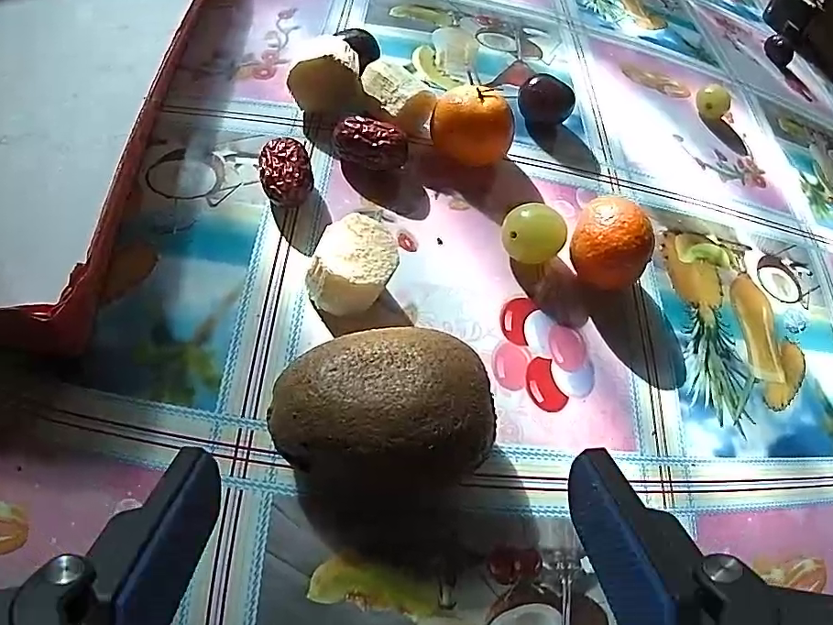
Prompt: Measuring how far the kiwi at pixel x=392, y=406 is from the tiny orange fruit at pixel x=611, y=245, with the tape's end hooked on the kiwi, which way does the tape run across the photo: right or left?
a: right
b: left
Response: a

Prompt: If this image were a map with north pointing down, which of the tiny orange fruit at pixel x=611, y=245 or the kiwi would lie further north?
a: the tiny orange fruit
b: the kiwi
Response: b

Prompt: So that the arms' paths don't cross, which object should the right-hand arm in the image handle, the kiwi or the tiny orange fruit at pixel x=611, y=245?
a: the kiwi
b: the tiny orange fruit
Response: b

